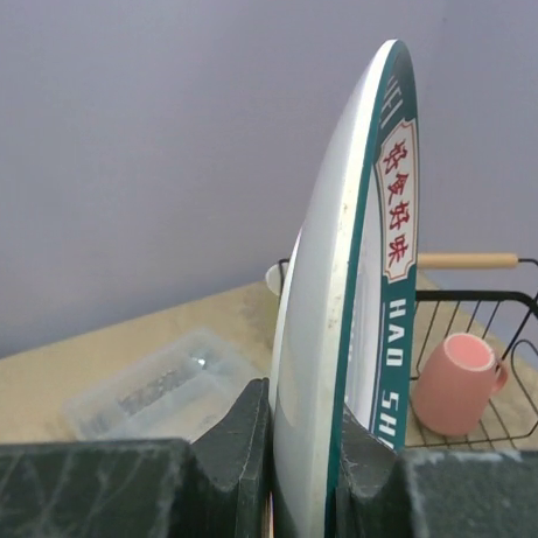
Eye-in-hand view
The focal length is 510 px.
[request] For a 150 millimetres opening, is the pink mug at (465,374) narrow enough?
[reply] Yep.
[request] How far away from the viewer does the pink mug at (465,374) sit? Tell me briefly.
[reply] About 542 millimetres from the camera.
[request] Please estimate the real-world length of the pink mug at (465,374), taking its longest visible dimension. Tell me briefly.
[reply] 122 millimetres end to end.
